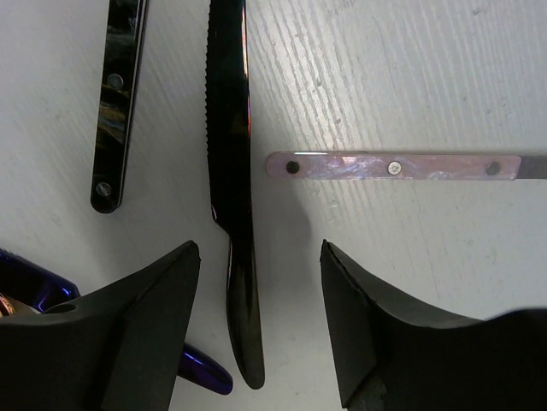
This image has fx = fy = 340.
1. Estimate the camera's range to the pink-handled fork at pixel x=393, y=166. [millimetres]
It's roughly 152 mm from the lens.
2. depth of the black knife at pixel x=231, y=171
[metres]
0.149 m or so.
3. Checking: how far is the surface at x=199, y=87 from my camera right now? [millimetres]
It's roughly 143 mm from the lens.
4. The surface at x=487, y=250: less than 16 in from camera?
Yes.
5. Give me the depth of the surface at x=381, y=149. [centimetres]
Approximately 15.6 cm.
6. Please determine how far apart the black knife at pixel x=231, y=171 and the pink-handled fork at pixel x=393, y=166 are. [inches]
Around 2.9 in, point to point.
